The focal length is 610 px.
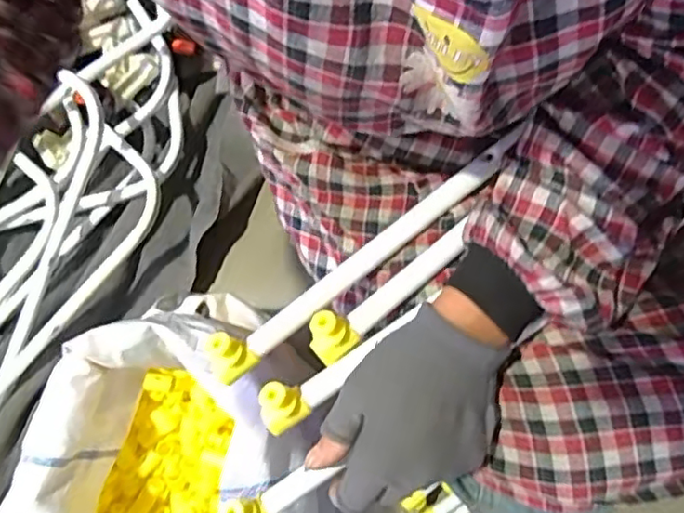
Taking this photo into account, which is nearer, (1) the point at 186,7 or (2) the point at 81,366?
(1) the point at 186,7

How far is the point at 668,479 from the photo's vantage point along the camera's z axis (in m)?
0.362

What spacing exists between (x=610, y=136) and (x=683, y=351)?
13.7 centimetres

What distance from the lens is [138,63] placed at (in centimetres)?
86.9

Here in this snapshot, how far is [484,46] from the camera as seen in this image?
0.221 meters

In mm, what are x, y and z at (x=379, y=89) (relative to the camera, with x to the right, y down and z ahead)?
(18, -80, 290)

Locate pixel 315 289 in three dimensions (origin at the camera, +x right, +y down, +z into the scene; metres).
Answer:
(-0.017, 0.022, 0.405)

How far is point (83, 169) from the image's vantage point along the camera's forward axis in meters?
0.762

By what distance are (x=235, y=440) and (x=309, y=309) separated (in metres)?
0.236

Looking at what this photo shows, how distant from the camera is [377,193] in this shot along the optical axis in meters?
0.426

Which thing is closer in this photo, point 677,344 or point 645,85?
point 645,85

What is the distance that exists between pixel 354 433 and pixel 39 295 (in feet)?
1.860

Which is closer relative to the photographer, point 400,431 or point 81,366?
point 400,431

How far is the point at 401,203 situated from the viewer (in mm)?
420

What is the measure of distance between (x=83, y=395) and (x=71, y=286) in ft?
0.876

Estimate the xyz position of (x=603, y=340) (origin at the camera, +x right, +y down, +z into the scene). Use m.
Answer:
(0.161, 0.052, 0.367)

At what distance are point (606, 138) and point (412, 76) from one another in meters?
0.117

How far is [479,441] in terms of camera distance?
349mm

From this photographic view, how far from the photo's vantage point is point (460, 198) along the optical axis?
414mm

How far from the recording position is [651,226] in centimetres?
34.3

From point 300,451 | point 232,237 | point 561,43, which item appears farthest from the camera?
point 232,237

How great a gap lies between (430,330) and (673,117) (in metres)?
0.168

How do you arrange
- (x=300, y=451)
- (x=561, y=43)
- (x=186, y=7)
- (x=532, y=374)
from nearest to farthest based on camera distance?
(x=561, y=43)
(x=186, y=7)
(x=532, y=374)
(x=300, y=451)
